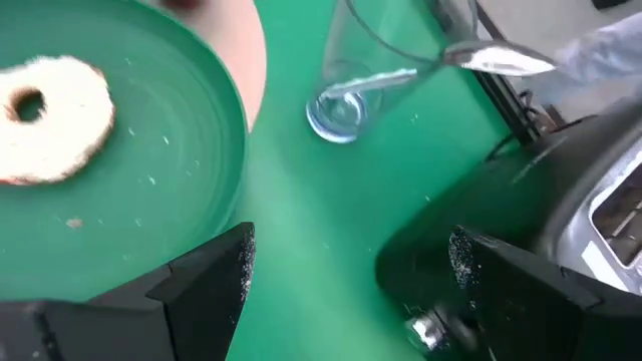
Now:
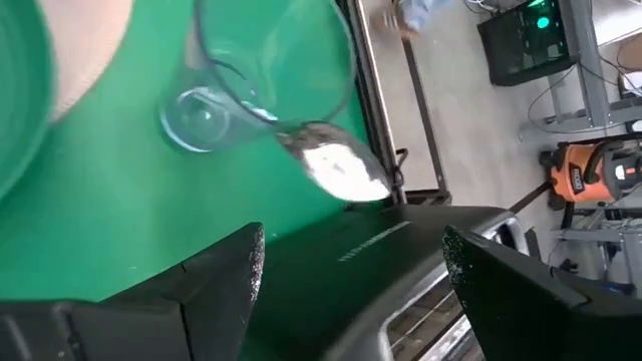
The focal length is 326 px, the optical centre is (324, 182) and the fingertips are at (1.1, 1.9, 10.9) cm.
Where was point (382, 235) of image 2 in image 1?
[544, 153]
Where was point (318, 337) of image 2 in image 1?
[523, 231]
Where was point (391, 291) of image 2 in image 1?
[583, 180]
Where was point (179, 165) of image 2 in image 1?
[332, 155]
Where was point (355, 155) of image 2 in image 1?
[505, 49]
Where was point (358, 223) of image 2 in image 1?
[506, 161]
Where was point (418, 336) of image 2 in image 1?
[630, 234]
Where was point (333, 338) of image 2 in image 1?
[539, 226]
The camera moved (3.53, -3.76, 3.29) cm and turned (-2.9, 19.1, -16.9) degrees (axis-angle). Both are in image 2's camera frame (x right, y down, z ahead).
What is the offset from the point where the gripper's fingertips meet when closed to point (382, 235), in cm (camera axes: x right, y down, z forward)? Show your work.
In image 1: (544, 153)
Lens distortion: small
With the camera's turn undone = (544, 153) rotated by (2.9, -19.1, 16.9) degrees = (413, 183)
Shift in y = 183 - 235 = -52 px
Pixels from centre = 183 - 182 = 1 px
Depth = (focal length * move down - pixels from centre * move ahead) / shift = (326 * (-3.76) - 1 * 3.29) / (-52) = (-1225.76 - 3.29) / (-52) = -1229.05 / (-52) = 23.6 cm
Right of the camera = (x - centre x) * depth / focal length = (382 - 324) * 23.6 / 326 = 4.2 cm
Down from the camera = (y - centre y) * depth / focal length = (235 - 182) * 23.6 / 326 = 3.8 cm
From the fingertips = (right, down, depth) - fingertips = (4.2, 3.8, 23.6) - (1.1, 1.9, 10.9) = (3.1, 1.9, 12.7) cm
Between the fingers? no
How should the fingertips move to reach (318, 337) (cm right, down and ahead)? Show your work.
In image 1: (523, 231)
Lens distortion: small
With the camera's turn undone = (523, 231) rotated by (2.9, -19.1, 16.9) degrees = (379, 243)
Shift in y = 243 - 337 = -94 px
Pixels from centre = 243 - 182 = 61 px
Depth = (focal length * move down - pixels from centre * move ahead) / shift = (326 * (-3.76) - 61 * 3.29) / (-94) = (-1225.76 - 200.69) / (-94) = -1426.45 / (-94) = 15.2 cm
Right of the camera = (x - centre x) * depth / focal length = (318 - 324) * 15.2 / 326 = -0.3 cm
Down from the camera = (y - centre y) * depth / focal length = (337 - 182) * 15.2 / 326 = 7.2 cm
From the fingertips = (right, down, depth) - fingertips = (-0.3, 7.2, 15.2) - (1.1, 1.9, 10.9) = (-1.4, 5.3, 4.3) cm
Between the fingers? no
